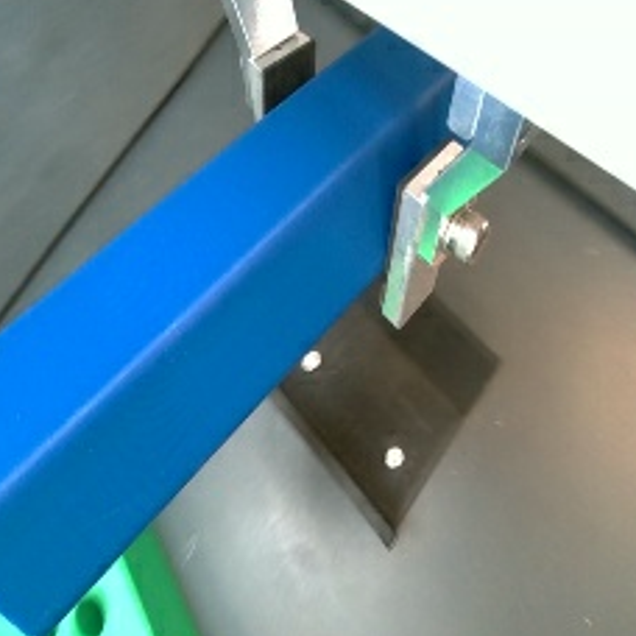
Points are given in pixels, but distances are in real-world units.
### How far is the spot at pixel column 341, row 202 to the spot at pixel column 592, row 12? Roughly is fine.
Approx. 69 mm

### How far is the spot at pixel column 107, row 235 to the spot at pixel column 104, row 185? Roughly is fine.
Approx. 38 mm

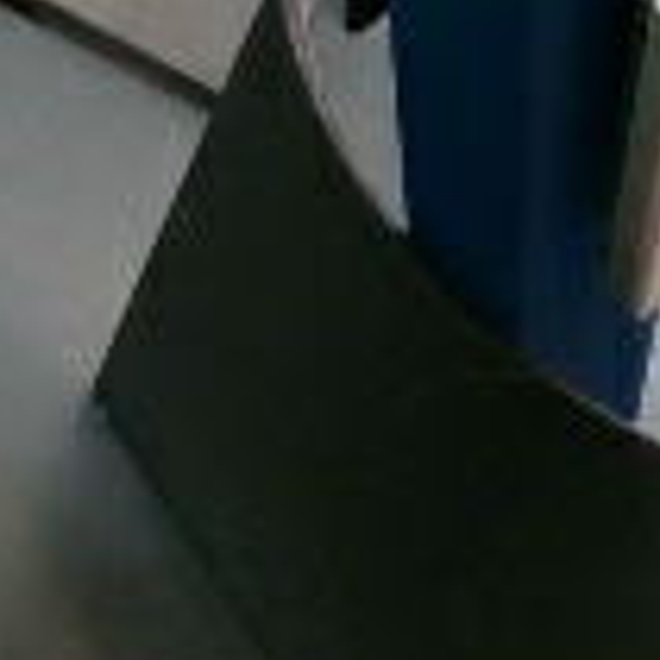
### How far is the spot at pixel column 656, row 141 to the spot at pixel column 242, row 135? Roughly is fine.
Approx. 93 mm

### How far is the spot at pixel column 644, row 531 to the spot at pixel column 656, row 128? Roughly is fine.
Approx. 45 mm

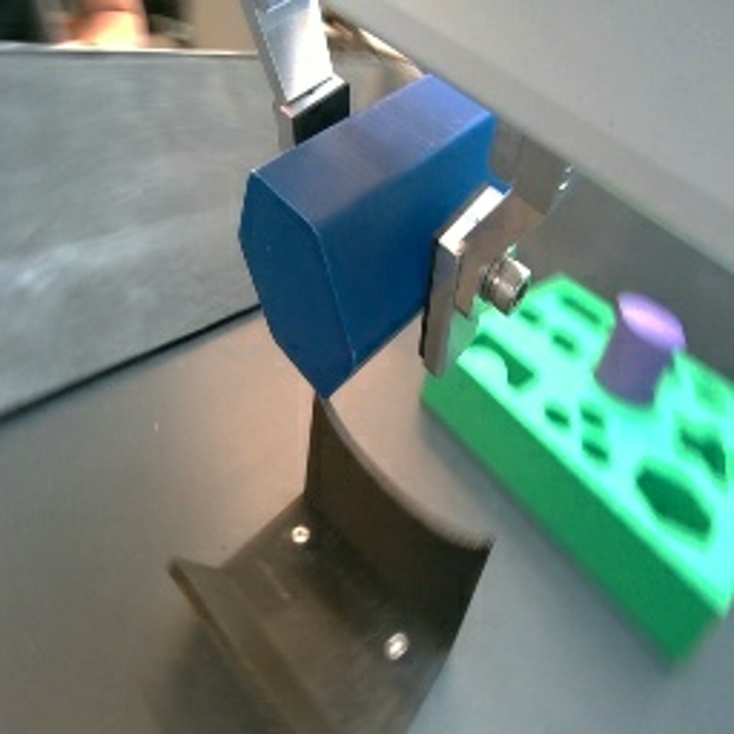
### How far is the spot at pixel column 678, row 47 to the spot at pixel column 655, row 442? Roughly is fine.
Approx. 345 mm

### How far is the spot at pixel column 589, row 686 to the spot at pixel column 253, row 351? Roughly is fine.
Approx. 313 mm

